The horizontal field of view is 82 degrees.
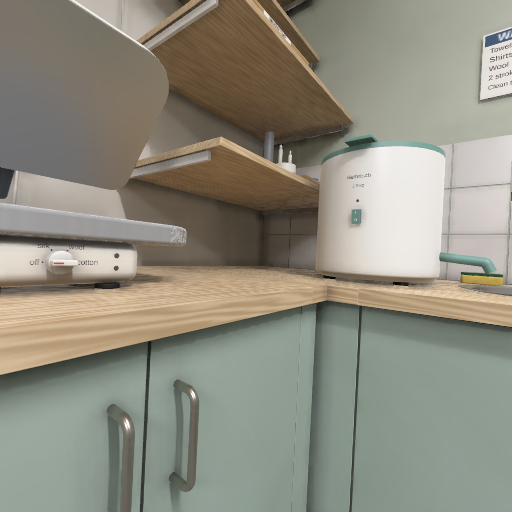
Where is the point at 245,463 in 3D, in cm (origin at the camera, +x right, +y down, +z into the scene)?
(-1.5, 29.6, 41.7)

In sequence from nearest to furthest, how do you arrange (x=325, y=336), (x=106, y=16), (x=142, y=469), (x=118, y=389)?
1. (x=118, y=389)
2. (x=142, y=469)
3. (x=325, y=336)
4. (x=106, y=16)

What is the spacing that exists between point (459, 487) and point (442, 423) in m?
0.093

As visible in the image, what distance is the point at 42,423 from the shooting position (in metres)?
0.217

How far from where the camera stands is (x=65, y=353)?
8.22 inches

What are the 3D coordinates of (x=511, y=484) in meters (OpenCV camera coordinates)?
(0.363, 0.325, 0.416)

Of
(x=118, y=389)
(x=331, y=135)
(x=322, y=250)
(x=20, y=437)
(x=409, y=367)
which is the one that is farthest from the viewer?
(x=331, y=135)

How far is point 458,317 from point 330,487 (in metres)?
0.418

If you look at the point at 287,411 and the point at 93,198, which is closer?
the point at 287,411

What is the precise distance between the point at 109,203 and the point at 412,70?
1.117m

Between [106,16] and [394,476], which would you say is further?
[106,16]

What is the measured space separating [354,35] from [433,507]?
57.86 inches

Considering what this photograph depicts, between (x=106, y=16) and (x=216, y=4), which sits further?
(x=106, y=16)

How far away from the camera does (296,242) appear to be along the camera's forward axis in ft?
4.272

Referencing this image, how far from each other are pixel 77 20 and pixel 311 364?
0.663 meters

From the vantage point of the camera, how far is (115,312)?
9.33 inches

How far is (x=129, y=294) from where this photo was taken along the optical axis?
0.333 m

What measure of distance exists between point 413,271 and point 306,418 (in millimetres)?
377

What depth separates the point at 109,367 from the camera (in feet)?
0.836

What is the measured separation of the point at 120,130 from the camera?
0.537m

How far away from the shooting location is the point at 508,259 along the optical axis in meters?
0.868

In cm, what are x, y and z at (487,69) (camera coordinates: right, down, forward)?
(71.6, -57.7, 90.5)

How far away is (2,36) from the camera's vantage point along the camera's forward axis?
0.371 metres
